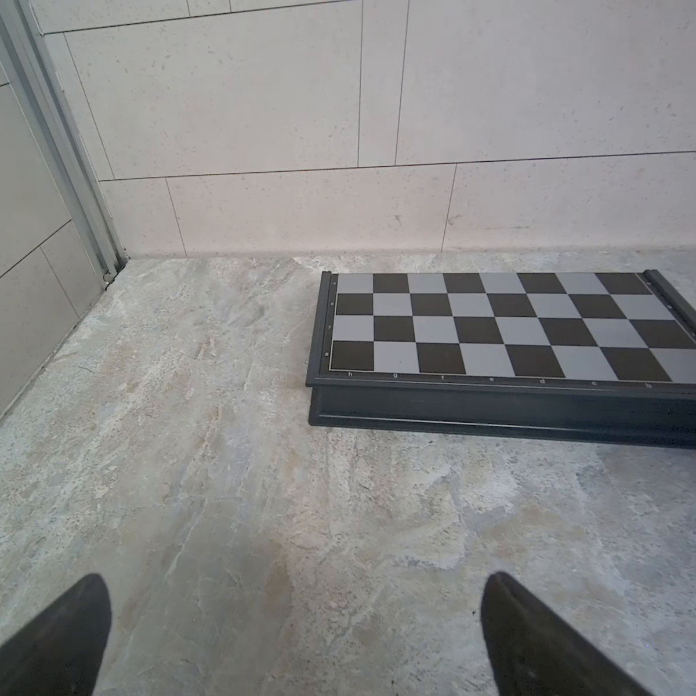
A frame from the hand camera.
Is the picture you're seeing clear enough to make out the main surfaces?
Yes, the main surfaces are clear under soft, even light, though the gripper tips at the bottom are blurry.
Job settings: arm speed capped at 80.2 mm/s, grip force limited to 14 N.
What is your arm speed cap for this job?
The arm speed is capped at 80.2 mm/s.
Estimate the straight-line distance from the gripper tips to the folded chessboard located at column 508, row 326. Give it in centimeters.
Approximately 22.4 centimetres
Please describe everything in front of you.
A dark-framed board with a black and grey checkered top lies on a mottled, stone-look surface, running off the right edge of the view. Behind it is a pale tiled wall, with a metal strip in the corner at the left. Two dark gripper tips show at the bottom.
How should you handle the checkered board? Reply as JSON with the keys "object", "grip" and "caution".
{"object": "checkered board", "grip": "hold it firmly by its dark raised edges", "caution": "keep it level and closed while lifting, and avoid scraping the printed squares"}
